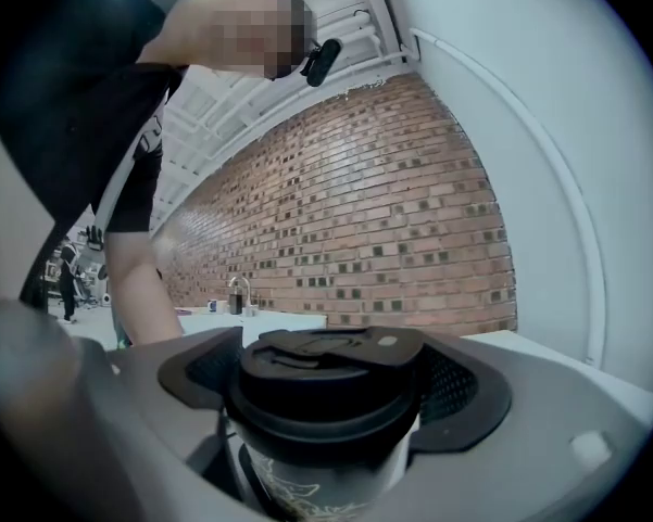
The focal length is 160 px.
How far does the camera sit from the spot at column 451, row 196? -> Somewhere near 58.8 centimeters.
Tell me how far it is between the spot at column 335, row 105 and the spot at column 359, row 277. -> Just about 128.6 centimeters.
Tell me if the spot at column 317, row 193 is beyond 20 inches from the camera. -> Yes.
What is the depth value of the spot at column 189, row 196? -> I'd estimate 211.1 centimeters.
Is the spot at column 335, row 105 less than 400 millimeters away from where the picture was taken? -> No.
